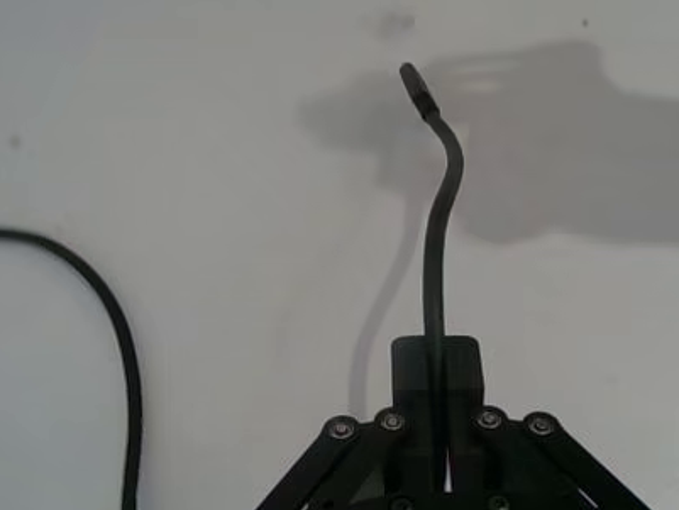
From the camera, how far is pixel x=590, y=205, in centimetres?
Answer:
23.3 centimetres
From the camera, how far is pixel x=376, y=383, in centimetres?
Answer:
21.6 centimetres
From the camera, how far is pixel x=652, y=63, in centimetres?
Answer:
26.2 centimetres
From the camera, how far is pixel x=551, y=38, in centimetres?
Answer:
28.3 centimetres
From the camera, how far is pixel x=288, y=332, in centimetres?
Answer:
23.5 centimetres
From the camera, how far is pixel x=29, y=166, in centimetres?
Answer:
31.9 centimetres
